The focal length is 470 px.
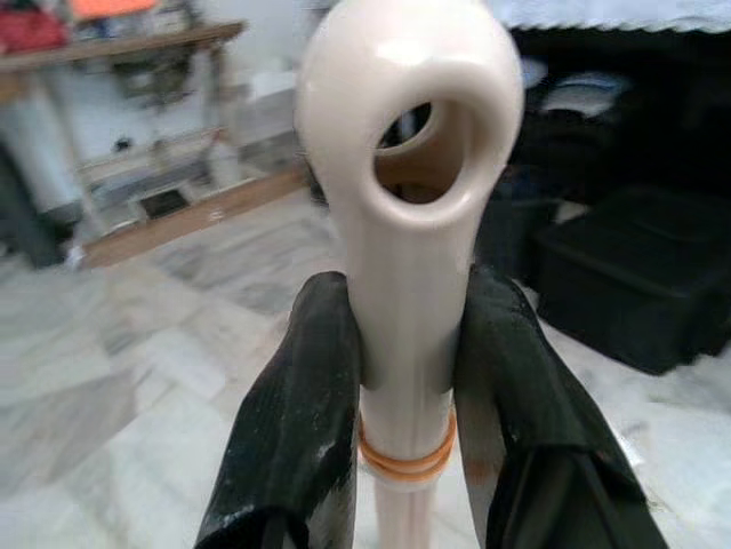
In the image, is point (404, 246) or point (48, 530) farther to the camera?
point (48, 530)

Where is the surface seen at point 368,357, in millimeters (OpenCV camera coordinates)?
(0, 15, 87)

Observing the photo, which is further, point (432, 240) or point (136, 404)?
point (136, 404)

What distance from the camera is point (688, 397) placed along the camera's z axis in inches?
38.96

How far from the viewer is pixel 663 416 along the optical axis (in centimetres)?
95.8

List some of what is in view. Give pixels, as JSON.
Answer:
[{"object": "handle", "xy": [409, 172]}]

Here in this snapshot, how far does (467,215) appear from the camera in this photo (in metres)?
0.067

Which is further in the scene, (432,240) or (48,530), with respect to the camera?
(48,530)

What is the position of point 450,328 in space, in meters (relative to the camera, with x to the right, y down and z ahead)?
(0.014, 0.010, 0.082)

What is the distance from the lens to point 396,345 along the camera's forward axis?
0.081m

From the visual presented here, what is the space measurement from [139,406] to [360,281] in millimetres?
1220

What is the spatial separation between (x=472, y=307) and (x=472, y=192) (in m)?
0.026

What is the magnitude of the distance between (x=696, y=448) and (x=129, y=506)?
1113 millimetres

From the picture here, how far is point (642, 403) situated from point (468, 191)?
1.117 metres

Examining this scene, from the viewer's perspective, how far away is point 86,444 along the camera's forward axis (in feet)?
3.411

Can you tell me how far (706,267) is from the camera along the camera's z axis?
0.959m

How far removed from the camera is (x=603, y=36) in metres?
1.168

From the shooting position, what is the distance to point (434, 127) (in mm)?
67
